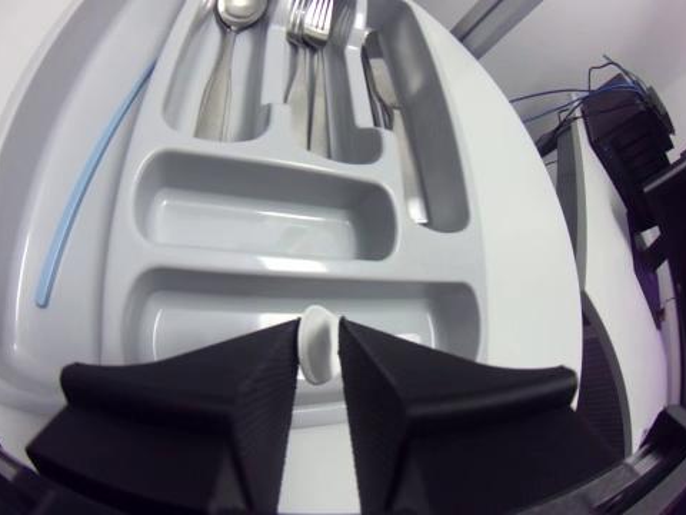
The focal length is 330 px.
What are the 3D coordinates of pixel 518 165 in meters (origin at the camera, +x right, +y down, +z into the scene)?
(0.215, -0.109, 0.344)

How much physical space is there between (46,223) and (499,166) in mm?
396

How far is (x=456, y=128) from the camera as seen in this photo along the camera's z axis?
21.3cm

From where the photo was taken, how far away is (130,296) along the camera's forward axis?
10.8 cm

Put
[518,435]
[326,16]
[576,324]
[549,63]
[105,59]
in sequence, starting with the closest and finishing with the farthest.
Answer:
[518,435], [105,59], [326,16], [576,324], [549,63]

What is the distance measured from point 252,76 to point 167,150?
0.380ft

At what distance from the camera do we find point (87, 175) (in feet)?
0.444

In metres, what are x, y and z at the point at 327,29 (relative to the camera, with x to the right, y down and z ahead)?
(-0.011, -0.209, 0.246)

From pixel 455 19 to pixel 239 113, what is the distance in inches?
27.79

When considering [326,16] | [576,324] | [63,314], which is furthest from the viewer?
[576,324]

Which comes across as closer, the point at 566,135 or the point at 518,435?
the point at 518,435

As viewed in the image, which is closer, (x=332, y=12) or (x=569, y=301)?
(x=332, y=12)

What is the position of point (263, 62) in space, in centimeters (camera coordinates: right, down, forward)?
(-5.2, -13.2, 18.7)

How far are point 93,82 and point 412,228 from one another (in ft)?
0.755

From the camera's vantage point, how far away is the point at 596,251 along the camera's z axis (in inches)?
16.54

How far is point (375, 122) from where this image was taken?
0.237m

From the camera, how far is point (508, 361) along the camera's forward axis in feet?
0.789

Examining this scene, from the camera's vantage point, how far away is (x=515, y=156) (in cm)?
34.8

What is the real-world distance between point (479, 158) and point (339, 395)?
269mm

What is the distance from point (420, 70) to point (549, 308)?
0.875 ft

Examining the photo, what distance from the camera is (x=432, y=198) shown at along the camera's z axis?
0.226 meters

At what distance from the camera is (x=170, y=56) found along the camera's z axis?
0.415 feet

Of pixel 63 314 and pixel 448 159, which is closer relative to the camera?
pixel 63 314
